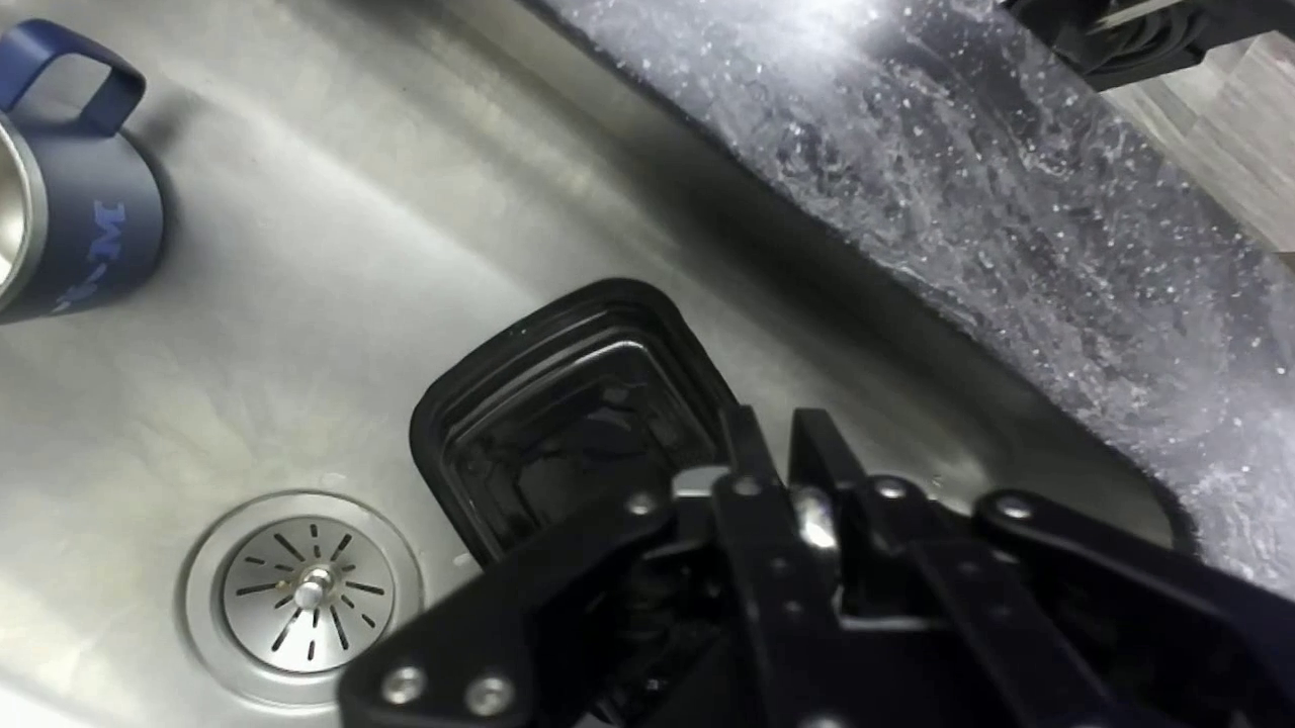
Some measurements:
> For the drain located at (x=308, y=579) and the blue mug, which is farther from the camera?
The drain
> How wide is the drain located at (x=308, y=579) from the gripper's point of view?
85mm
